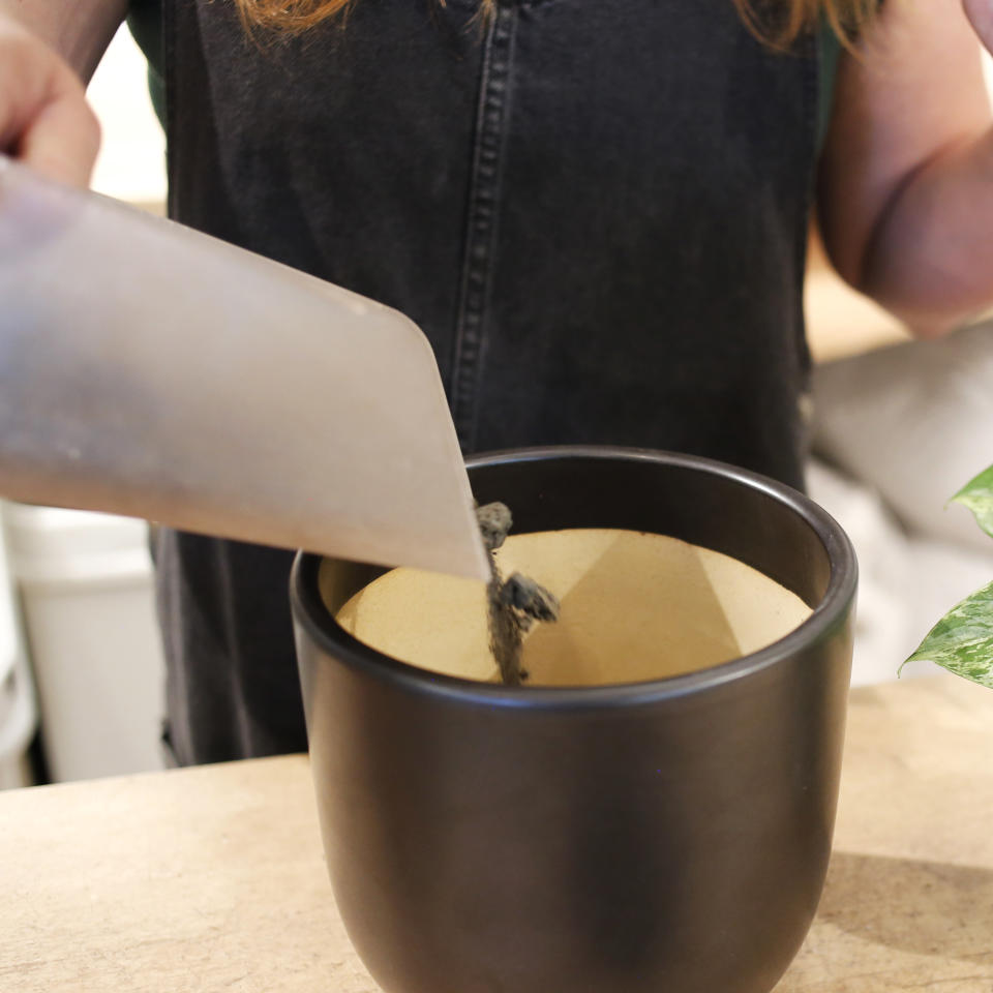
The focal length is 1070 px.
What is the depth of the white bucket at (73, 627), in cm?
111.3
